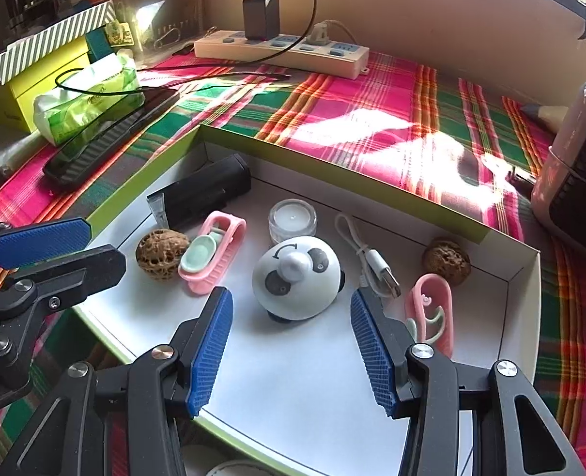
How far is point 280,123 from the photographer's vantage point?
25.2cm

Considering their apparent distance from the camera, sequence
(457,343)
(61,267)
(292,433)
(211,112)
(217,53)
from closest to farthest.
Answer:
1. (61,267)
2. (292,433)
3. (457,343)
4. (211,112)
5. (217,53)

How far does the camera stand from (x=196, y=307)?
152mm

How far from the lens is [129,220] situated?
171 millimetres

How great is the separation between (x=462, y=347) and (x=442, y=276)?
42 mm

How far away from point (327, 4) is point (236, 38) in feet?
0.567

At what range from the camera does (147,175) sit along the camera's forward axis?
17.2 centimetres

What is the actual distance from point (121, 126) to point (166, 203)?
0.163 meters

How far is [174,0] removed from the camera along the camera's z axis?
37.6 cm

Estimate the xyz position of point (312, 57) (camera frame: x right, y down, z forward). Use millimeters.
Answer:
(24, -222, 319)

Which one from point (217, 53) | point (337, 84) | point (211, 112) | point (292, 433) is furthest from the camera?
point (217, 53)

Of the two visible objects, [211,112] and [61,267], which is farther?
[211,112]

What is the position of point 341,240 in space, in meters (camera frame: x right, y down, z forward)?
(0.029, 0.002, 0.178)

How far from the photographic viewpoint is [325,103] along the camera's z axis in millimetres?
276

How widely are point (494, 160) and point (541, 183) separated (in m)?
0.070

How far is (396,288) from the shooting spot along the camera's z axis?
146 millimetres

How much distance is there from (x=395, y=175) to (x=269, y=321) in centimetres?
14.4

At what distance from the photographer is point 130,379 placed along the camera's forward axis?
0.213 feet

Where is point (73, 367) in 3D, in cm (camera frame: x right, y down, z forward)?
(-6.3, 3.9, 6.3)

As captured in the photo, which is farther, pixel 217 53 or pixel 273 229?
pixel 217 53

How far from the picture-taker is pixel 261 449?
107 millimetres

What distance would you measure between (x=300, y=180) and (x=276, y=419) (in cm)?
13.9

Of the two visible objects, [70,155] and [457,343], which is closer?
[457,343]
